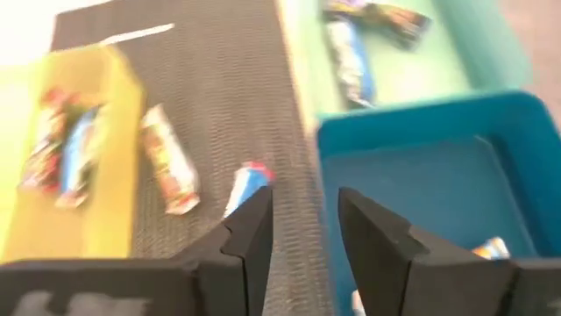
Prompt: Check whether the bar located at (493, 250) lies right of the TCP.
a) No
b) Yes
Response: b

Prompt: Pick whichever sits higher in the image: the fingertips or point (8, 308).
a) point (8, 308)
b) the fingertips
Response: b

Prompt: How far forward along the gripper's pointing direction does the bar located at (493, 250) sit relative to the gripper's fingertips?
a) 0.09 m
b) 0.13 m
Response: a

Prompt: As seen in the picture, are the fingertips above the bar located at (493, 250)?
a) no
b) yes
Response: b

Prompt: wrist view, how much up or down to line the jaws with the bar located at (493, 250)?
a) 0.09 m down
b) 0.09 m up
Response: a

